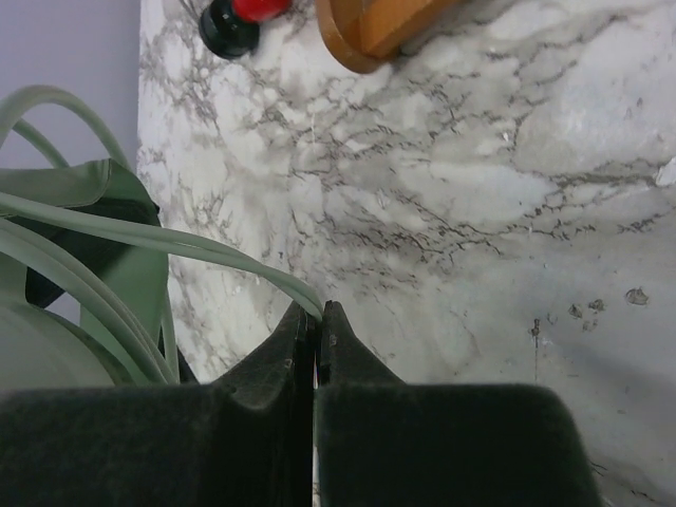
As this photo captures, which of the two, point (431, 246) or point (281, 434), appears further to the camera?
point (431, 246)

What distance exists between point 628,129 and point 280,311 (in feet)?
0.80

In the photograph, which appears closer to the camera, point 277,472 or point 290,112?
point 277,472

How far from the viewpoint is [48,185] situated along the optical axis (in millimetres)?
176

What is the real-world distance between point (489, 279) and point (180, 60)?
46.4cm

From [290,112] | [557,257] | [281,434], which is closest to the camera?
[281,434]

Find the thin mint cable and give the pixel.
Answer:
(211,254)

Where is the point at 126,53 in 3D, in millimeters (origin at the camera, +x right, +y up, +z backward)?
(-355, 336, -676)

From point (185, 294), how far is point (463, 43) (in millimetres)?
431

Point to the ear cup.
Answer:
(42, 349)

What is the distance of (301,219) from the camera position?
282 millimetres

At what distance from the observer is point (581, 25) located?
0.444 feet

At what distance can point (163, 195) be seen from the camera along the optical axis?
564mm

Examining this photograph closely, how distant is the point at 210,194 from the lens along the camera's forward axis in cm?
41.7

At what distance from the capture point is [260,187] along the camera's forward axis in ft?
1.08

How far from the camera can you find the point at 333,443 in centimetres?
3.0

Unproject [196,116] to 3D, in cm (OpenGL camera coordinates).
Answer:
(-15.5, 15.0, -44.1)

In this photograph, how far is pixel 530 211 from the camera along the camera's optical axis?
6.01 inches

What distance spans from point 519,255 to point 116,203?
0.18 meters
